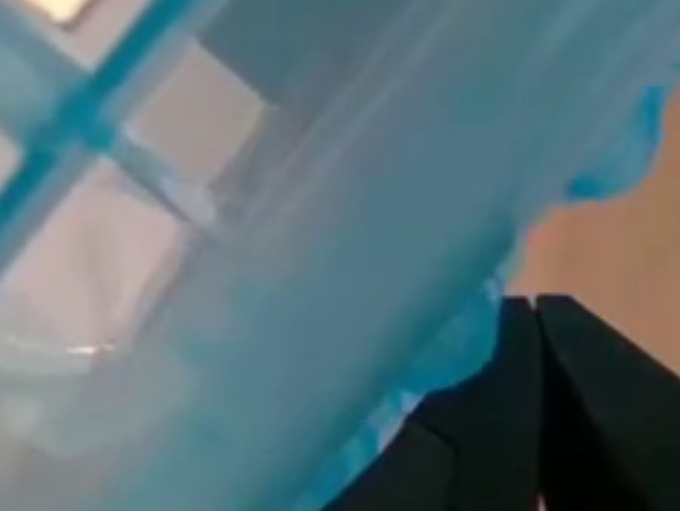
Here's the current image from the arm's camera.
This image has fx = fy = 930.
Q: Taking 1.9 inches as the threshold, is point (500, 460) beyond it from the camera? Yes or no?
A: yes
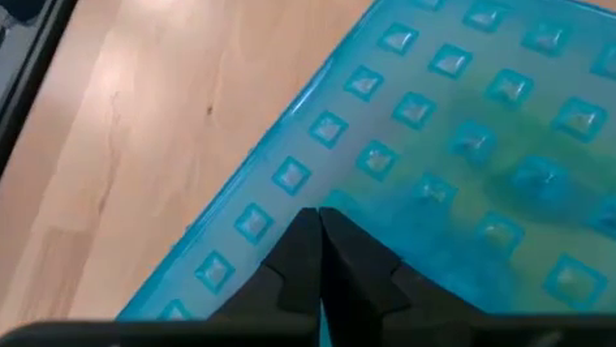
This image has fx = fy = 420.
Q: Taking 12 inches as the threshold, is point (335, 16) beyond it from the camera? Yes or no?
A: no
